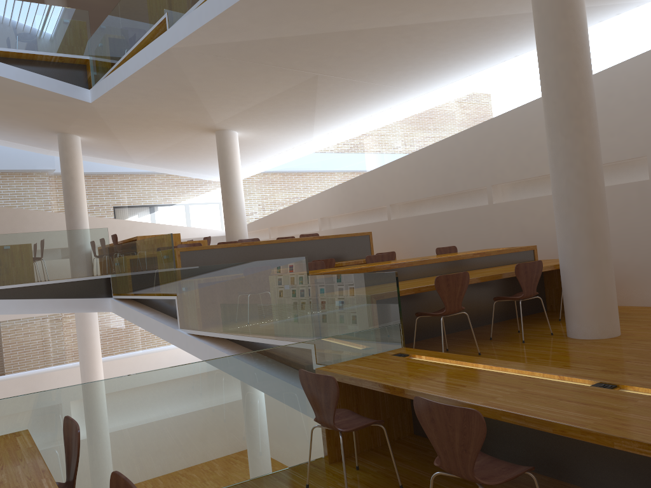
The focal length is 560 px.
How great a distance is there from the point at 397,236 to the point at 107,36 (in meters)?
5.51

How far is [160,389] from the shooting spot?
10.5 feet

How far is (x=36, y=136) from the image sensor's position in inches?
468

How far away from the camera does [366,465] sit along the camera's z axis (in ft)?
11.5

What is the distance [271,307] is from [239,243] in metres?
2.43

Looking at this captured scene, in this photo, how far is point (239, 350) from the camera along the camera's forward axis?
6240 mm

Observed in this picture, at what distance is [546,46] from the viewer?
4874mm

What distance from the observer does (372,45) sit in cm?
680

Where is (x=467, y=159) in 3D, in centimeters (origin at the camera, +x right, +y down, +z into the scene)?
(206, -123, 816)

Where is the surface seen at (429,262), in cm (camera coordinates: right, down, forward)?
(106, 18, 572)

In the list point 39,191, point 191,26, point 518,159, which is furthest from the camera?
point 39,191

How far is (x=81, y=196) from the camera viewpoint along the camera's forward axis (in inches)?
450

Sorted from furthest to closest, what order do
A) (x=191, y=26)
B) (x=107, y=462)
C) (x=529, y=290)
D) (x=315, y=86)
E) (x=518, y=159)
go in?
1. (x=315, y=86)
2. (x=518, y=159)
3. (x=191, y=26)
4. (x=529, y=290)
5. (x=107, y=462)

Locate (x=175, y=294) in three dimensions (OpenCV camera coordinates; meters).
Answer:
(-1.96, 0.66, 7.34)

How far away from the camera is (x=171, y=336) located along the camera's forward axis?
23.8 feet

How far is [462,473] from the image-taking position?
7.40ft

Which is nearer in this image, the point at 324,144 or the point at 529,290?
the point at 529,290

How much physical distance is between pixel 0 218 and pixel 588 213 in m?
11.9

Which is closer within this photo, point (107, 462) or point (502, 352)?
point (107, 462)

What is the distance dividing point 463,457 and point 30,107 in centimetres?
1002

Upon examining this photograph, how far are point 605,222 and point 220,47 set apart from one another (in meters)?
4.62

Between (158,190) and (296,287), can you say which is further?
(158,190)

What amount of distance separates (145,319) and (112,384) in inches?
199
